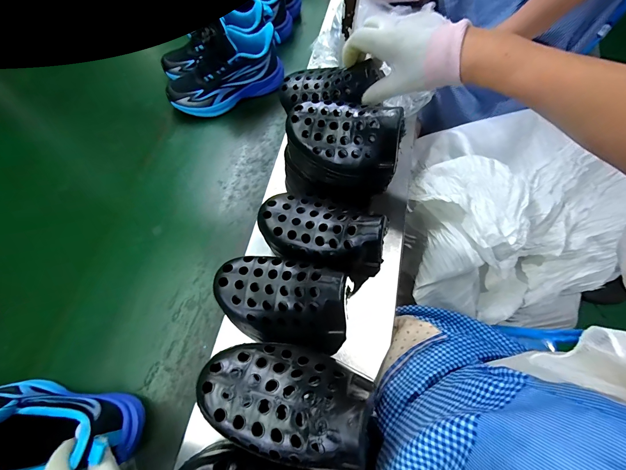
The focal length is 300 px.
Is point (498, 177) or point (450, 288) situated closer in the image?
point (450, 288)

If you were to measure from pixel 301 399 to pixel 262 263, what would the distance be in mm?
151

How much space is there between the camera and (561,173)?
0.69m

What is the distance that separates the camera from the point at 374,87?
1.153ft

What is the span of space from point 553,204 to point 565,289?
0.20 metres

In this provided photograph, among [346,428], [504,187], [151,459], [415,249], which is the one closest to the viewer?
[346,428]

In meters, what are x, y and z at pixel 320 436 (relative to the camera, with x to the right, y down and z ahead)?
(0.005, 0.139, 0.210)

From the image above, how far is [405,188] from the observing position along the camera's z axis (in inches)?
20.15

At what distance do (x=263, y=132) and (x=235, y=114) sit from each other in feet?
0.24

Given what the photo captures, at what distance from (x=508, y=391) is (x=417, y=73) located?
300 millimetres

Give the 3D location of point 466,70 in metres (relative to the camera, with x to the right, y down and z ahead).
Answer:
(0.148, -0.158, 0.292)

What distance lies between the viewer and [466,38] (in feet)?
0.94

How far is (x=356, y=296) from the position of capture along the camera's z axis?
659 mm

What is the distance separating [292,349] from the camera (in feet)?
0.91

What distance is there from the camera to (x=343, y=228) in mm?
324

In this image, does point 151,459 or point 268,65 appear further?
point 268,65

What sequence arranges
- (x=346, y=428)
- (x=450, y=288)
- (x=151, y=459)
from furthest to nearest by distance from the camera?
(x=450, y=288)
(x=151, y=459)
(x=346, y=428)

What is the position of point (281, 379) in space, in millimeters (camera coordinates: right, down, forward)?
(-26, 118, 247)

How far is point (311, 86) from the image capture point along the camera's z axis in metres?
0.40

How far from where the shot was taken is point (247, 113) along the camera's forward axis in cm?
61.4

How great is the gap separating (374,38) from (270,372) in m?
0.34

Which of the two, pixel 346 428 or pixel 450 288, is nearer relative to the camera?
pixel 346 428

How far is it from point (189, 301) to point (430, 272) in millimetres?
394
